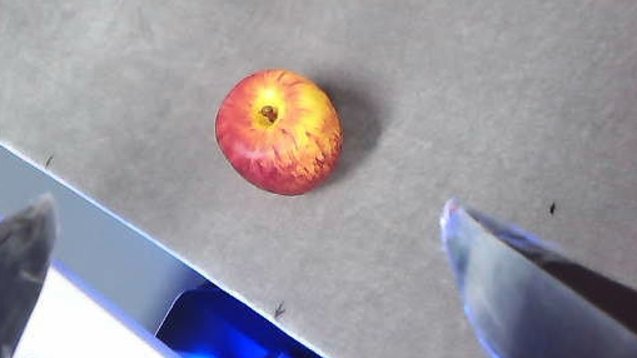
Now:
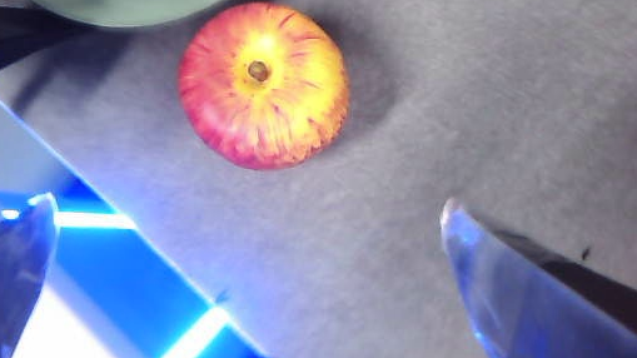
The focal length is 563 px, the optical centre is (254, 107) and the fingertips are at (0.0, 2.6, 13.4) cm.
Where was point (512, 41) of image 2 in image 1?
[454, 70]
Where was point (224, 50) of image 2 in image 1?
[243, 103]
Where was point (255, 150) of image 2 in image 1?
[275, 163]
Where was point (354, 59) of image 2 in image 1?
[345, 108]
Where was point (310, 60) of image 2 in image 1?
[302, 95]
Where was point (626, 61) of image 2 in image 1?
[541, 64]
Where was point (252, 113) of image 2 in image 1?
[267, 138]
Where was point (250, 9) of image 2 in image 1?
[257, 75]
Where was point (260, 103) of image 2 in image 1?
[272, 130]
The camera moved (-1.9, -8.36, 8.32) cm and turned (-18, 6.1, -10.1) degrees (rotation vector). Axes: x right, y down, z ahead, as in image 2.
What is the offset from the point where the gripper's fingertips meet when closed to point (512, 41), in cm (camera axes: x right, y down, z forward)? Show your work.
Match in image 1: (454, 70)
Lens distortion: small
With the camera's turn undone = (454, 70) rotated by (18, -6.1, 10.1) degrees = (418, -80)
Disparity in y = -80 - 41 = -121 px
Pixels from centre = -80 - 107 = -187 px
Depth = (focal length * move down - pixels from centre * move ahead) / disparity = (563 * (-8.36) - (-187) * 8.32) / (-121) = (-4706.68 - (-1555.84)) / (-121) = -3150.84 / (-121) = 26.0 cm
Right of the camera = (x - centre x) * depth / focal length = (512 - 254) * 26.0 / 563 = 11.9 cm
Down from the camera = (y - centre y) * depth / focal length = (41 - 107) * 26.0 / 563 = -3.0 cm
From the fingertips = (right, down, depth) - fingertips = (11.9, -3.0, 26.0) - (0.0, 2.6, 13.4) = (11.9, -5.6, 12.6) cm
Between the fingers? no
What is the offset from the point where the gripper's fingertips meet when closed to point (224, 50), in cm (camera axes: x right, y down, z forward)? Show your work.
Match in image 1: (243, 103)
Lens distortion: small
With the camera's turn undone = (243, 103) rotated by (18, -6.1, 10.1) degrees = (198, -88)
Disparity in y = -88 - 50 = -138 px
Pixels from centre = -88 - 107 = -195 px
Depth = (focal length * move down - pixels from centre * move ahead) / disparity = (563 * (-8.36) - (-195) * 8.32) / (-138) = (-4706.68 - (-1622.4)) / (-138) = -3084.28 / (-138) = 22.3 cm
Right of the camera = (x - centre x) * depth / focal length = (224 - 254) * 22.3 / 563 = -1.2 cm
Down from the camera = (y - centre y) * depth / focal length = (50 - 107) * 22.3 / 563 = -2.3 cm
From the fingertips = (right, down, depth) - fingertips = (-1.2, -2.3, 22.3) - (0.0, 2.6, 13.4) = (-1.2, -4.9, 8.9) cm
Between the fingers? no
